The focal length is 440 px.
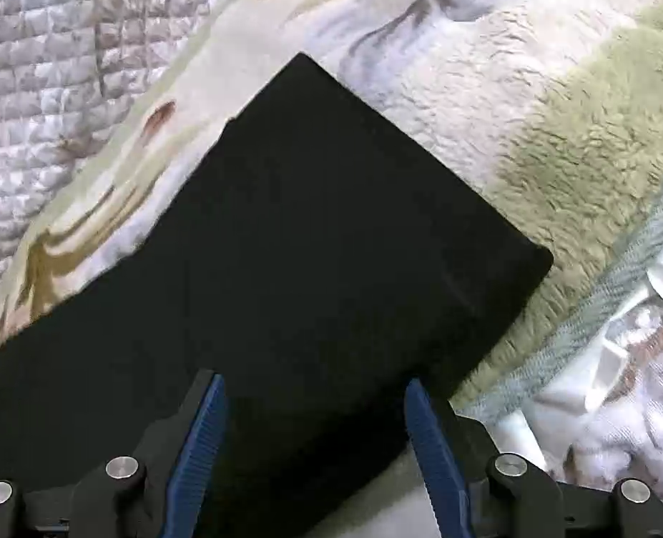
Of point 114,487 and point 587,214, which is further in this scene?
point 587,214

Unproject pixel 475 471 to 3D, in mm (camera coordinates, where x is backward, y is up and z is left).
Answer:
(-75, -39, -28)

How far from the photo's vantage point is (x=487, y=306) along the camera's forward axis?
122 mm

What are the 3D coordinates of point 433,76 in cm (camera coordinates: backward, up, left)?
(-17.6, 8.4, -4.5)

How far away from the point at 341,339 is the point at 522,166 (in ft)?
0.276

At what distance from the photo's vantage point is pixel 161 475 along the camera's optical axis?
7.4 cm

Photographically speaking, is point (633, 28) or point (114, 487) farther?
point (633, 28)

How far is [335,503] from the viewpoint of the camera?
134 mm

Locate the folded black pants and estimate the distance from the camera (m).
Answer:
(287, 235), 0.168 m

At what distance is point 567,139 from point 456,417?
98 millimetres

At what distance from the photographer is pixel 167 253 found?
211 mm

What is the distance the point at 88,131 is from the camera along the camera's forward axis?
0.474 metres

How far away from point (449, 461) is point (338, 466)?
5.9 centimetres

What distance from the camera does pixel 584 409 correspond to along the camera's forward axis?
0.117 meters

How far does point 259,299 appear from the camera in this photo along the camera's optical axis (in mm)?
162

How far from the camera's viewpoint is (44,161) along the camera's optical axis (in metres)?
0.469

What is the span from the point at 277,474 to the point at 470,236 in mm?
96

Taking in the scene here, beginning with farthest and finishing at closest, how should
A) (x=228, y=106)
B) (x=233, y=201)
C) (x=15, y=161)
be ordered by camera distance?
(x=15, y=161) → (x=228, y=106) → (x=233, y=201)
